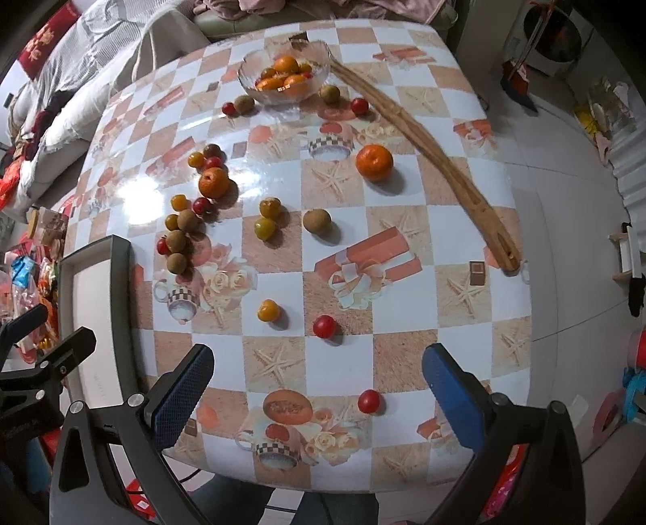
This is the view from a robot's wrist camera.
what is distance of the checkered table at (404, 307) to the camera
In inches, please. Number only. 9.0
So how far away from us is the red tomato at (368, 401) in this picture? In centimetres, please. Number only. 20.7
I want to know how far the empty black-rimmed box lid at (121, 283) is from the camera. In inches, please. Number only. 10.1
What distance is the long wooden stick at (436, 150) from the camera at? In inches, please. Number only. 8.9
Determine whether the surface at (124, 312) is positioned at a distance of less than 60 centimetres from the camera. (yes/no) yes
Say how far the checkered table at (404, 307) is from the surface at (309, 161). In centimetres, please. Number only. 18.5
